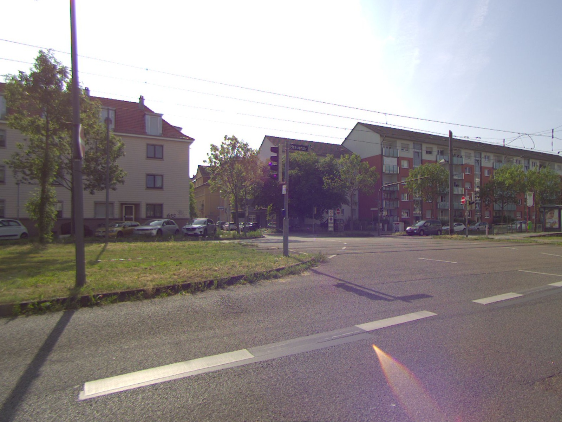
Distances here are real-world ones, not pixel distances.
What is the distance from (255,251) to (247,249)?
41.9 inches

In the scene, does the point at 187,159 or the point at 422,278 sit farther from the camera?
the point at 187,159

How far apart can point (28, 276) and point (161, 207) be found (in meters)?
31.7

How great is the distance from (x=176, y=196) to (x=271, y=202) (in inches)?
475

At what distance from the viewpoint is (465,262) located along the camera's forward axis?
1035 centimetres

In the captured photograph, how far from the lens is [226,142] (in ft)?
102

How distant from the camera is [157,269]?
7.78 metres

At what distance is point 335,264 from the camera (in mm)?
9404

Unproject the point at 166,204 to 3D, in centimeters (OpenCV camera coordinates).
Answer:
(-1219, -69, 3775)

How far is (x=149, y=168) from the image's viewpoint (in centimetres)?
3708

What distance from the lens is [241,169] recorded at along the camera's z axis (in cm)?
3222

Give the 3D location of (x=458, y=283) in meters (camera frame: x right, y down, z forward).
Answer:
(3.83, 1.51, 7.22)

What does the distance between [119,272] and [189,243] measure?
26.7 ft

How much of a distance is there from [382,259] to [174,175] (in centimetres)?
3162

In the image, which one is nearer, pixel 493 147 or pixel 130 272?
pixel 130 272

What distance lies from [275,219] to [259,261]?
1731 inches

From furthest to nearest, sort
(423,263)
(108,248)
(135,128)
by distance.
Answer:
(135,128) > (108,248) > (423,263)

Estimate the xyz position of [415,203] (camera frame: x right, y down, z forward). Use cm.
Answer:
(2336, -125, 5899)

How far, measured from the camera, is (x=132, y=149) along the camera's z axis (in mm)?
36448

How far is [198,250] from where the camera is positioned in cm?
1282

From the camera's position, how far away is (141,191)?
3670 centimetres

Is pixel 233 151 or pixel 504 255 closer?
pixel 504 255

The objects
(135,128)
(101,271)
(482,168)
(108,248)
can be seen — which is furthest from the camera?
(482,168)
